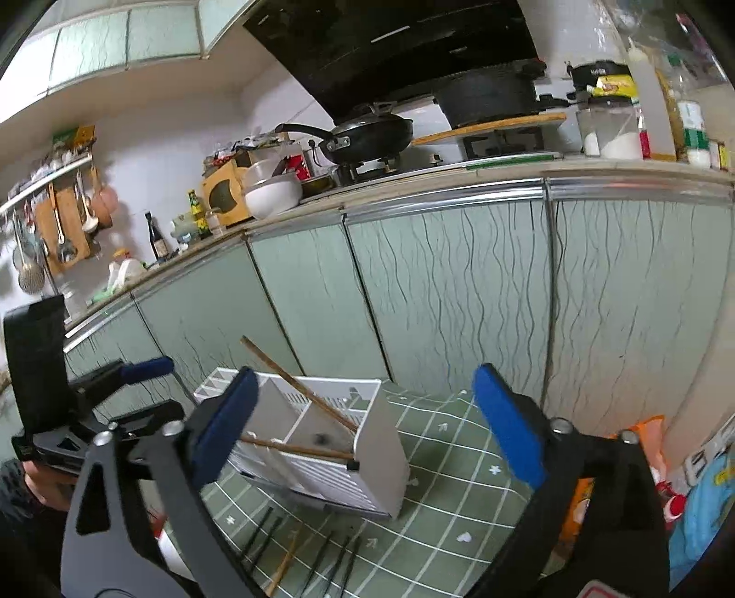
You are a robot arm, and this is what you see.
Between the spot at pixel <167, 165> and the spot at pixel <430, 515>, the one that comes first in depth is the spot at pixel <430, 515>.
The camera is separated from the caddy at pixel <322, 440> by 28.0 centimetres.
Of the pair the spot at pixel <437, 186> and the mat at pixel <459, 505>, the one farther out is the spot at pixel <437, 186>.
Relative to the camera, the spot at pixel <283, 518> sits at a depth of 28.8 centimetres.
